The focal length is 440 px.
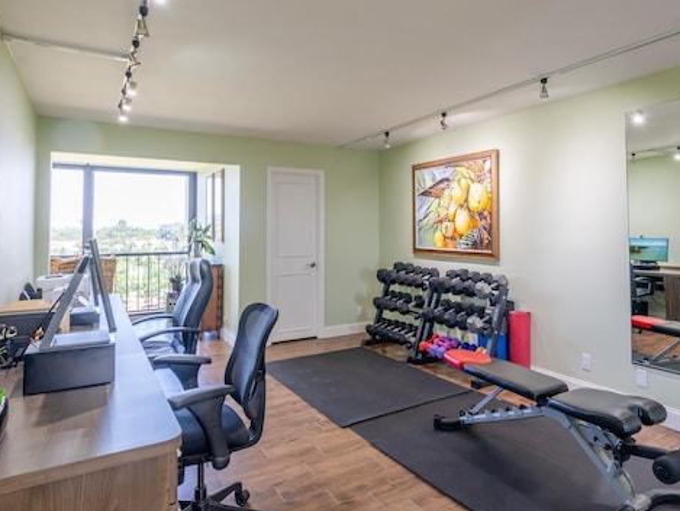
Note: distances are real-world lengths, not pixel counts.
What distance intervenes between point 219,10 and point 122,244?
206 inches

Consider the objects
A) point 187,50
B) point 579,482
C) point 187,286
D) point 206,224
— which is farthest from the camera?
point 206,224

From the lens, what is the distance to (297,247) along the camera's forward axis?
596cm

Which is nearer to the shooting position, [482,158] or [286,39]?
[286,39]

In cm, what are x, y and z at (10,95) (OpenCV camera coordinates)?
(-221, -110, 322)

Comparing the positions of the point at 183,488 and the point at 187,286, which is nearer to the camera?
the point at 183,488

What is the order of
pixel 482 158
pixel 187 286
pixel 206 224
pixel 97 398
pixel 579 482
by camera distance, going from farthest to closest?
pixel 206 224
pixel 482 158
pixel 187 286
pixel 579 482
pixel 97 398

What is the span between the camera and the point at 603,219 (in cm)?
336

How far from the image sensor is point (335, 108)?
13.7 ft

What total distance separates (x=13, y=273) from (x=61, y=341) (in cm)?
206

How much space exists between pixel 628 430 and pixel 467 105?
2962 millimetres

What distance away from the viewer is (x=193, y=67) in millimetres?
3255

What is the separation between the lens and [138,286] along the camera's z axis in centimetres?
707

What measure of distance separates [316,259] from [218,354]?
1707 mm

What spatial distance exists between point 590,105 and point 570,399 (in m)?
2.47

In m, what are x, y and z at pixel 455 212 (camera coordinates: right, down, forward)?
(1.32, -0.49, 4.85)

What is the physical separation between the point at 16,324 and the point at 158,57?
189cm

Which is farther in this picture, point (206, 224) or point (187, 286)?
point (206, 224)

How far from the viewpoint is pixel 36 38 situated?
2.90 metres

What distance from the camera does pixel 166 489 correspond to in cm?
128

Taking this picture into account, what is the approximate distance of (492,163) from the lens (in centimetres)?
434

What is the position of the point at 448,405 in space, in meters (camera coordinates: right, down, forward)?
(0.89, 1.22, 3.56)

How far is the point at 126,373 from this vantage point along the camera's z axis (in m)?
1.90
